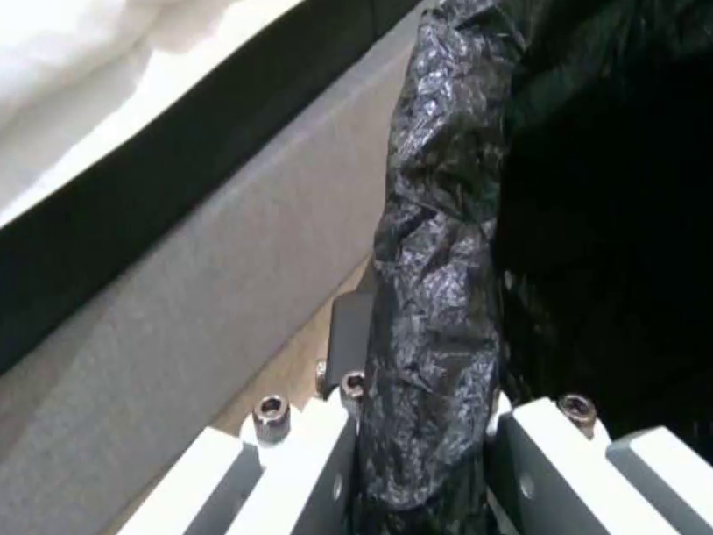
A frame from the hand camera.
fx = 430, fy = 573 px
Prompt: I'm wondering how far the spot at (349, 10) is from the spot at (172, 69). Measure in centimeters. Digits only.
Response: 26.3

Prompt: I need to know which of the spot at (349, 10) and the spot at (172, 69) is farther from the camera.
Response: spot at (349, 10)

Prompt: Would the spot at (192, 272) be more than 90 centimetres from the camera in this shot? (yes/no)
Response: no

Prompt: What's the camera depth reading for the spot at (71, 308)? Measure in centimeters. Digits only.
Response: 31.3

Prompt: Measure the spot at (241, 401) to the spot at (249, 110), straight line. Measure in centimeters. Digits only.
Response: 23.4

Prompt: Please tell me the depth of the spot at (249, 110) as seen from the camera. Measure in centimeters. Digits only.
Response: 39.5

